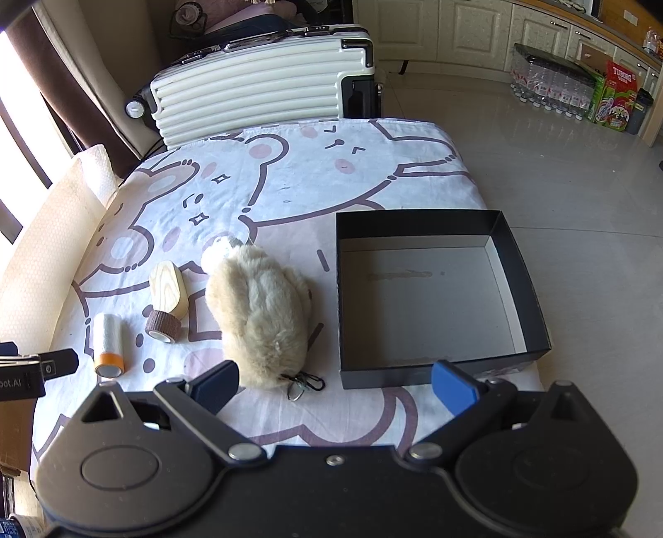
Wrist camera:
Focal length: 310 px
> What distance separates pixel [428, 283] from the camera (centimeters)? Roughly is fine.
About 35 centimeters.
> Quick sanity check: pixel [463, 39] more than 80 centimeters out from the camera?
yes
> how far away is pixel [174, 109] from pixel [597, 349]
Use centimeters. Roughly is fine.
That's roughly 101 centimeters.
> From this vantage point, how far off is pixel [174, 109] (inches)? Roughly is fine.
Close to 20 inches.
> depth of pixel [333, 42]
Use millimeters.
I'd say 435 millimeters.
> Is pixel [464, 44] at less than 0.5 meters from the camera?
no
